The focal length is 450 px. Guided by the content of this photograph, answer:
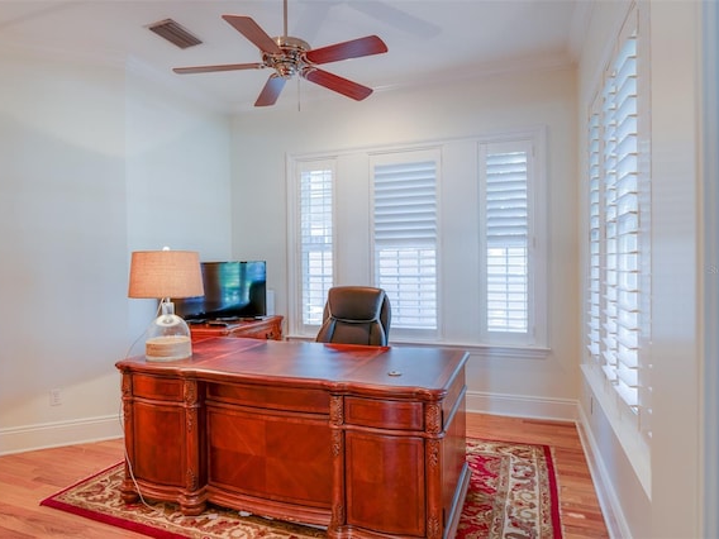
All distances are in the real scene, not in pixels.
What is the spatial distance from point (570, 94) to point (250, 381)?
3.37 meters

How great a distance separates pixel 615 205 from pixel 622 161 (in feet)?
0.90

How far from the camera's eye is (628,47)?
76.1 inches

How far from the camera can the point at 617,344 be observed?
212 cm

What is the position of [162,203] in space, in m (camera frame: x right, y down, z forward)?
(-1.74, -0.59, 3.94)

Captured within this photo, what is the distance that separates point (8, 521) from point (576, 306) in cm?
400

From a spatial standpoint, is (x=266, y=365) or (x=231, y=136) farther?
(x=231, y=136)

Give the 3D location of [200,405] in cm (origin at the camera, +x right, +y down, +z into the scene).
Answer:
(-83, 71, 233)

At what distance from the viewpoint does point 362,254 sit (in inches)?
173

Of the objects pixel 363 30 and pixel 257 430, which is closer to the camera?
pixel 257 430

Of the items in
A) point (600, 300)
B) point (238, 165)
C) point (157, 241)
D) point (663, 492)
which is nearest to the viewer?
point (663, 492)

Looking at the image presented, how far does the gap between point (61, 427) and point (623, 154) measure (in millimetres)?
3988

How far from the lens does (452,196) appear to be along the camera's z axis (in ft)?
13.3

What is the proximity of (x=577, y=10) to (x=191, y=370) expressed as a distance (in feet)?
10.5

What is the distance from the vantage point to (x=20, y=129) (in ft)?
10.5

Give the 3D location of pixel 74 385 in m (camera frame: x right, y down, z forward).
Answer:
(-2.18, 0.88, 3.38)

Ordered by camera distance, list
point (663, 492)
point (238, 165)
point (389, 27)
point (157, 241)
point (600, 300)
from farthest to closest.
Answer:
1. point (238, 165)
2. point (157, 241)
3. point (389, 27)
4. point (600, 300)
5. point (663, 492)

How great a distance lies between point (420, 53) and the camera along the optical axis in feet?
11.8

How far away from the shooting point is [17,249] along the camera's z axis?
10.4 feet

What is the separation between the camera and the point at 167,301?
8.41ft

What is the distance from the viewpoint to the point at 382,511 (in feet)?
6.40

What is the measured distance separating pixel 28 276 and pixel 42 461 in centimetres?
130

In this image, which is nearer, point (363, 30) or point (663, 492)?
point (663, 492)
